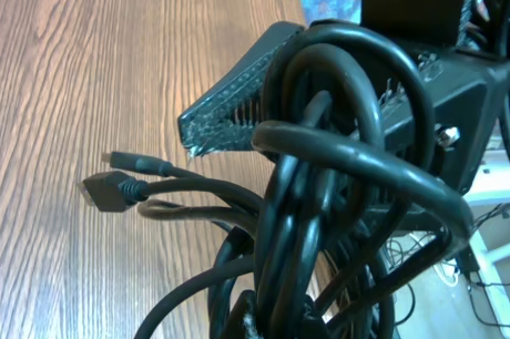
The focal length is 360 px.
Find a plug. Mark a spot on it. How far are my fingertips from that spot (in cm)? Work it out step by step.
Where the fingertips would meet: pixel (280, 311), depth ≈ 9.5 cm
Plug: pixel (111, 189), depth ≈ 13.2 cm
Ahead = object depth - fingertip depth = 13.2 - 9.5 = 3.7 cm
Right of the fingertips ≈ -6.2 cm
Down from the fingertips ≈ -3.1 cm
Straight-line distance = √(ahead² + right² + down²) = √(3.7² + (-6.2)² + (-3.1)²) = 7.9 cm
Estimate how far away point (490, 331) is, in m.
1.48
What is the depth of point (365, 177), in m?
0.07
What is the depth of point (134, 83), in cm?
49.7
